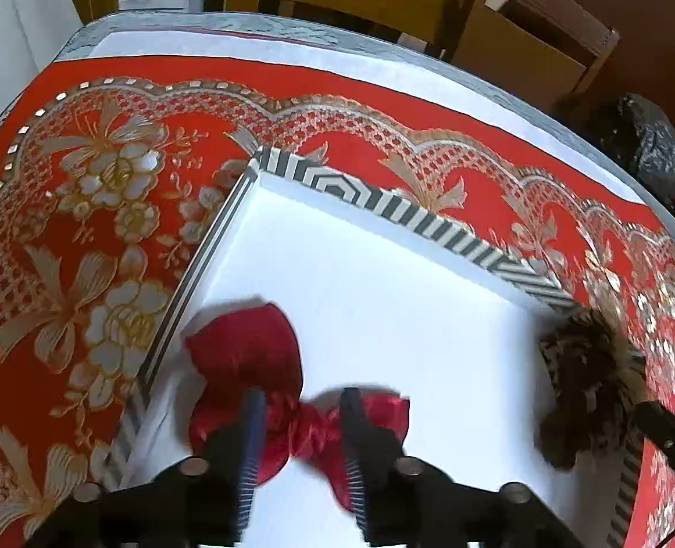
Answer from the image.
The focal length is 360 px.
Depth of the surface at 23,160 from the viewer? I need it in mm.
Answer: 167 millimeters.
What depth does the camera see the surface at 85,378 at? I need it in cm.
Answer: Its depth is about 14 centimeters.
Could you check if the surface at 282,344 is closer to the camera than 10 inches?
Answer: yes
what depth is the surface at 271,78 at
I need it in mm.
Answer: Close to 253 millimeters.
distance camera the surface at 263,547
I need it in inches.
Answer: It's roughly 5 inches from the lens.
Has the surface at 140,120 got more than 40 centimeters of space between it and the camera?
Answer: no
